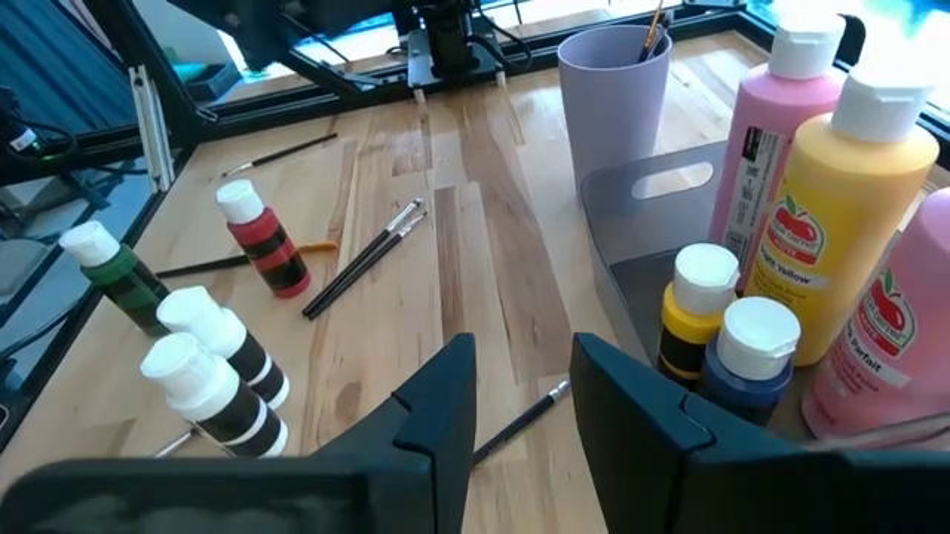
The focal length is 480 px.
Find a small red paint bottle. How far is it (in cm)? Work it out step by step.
Position in the image: (259, 232)
Edge pixels: (227, 184), (299, 293)
Size in the image = √((299 - 227)² + (293 - 184)²) = 131 px
True size ≈ 9.9 cm
Depth = focal length · true size / size in the image = 480 · 9.9 / 131 = 36.3 cm
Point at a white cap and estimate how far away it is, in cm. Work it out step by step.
Position in the image: (760, 333)
Edge pixels: (745, 377), (770, 299)
Size in the image = √((770 - 745)² + (377 - 299)²) = 82 px
True size ≈ 3.2 cm
Depth = focal length · true size / size in the image = 480 · 3.2 / 82 = 18.7 cm
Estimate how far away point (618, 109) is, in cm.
32.1
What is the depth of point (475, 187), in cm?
45.7
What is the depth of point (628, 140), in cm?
33.9
